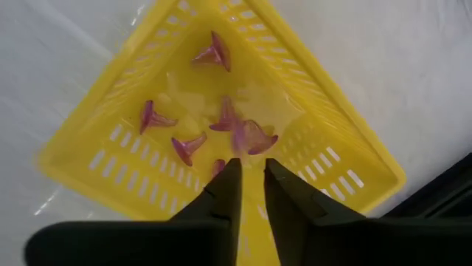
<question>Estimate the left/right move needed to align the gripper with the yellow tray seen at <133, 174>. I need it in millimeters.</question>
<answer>My estimate is 68 mm to the left.</answer>
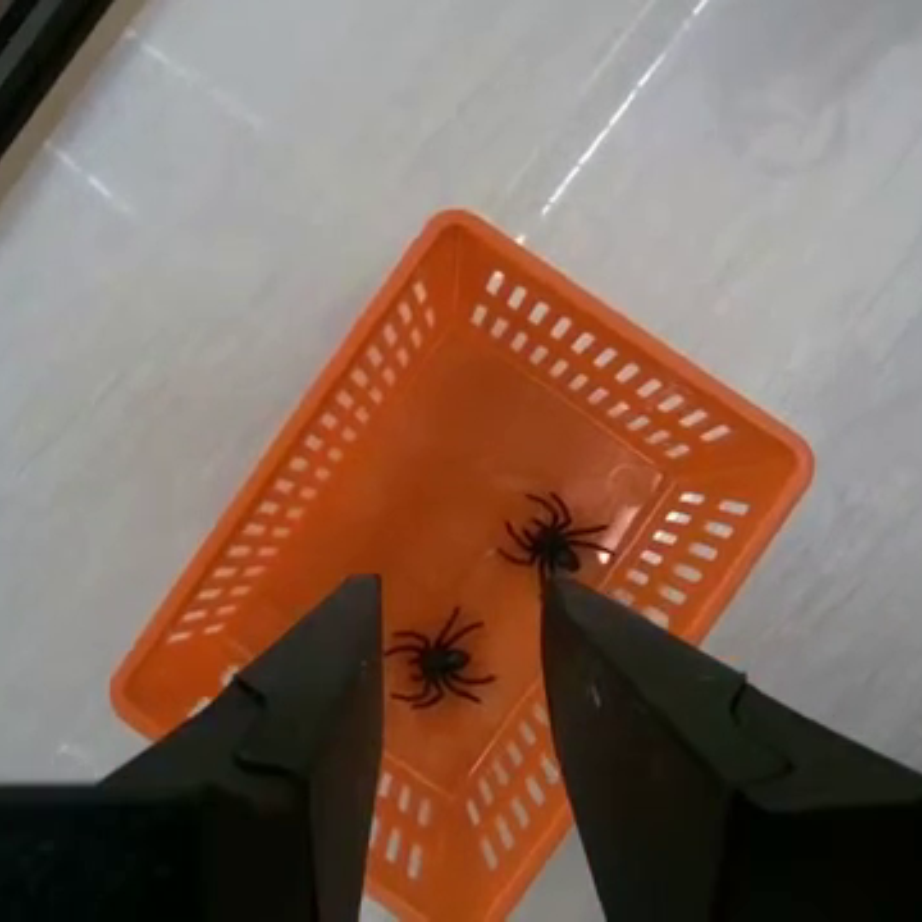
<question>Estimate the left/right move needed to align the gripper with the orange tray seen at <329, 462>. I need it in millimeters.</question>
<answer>My estimate is 28 mm to the left.</answer>
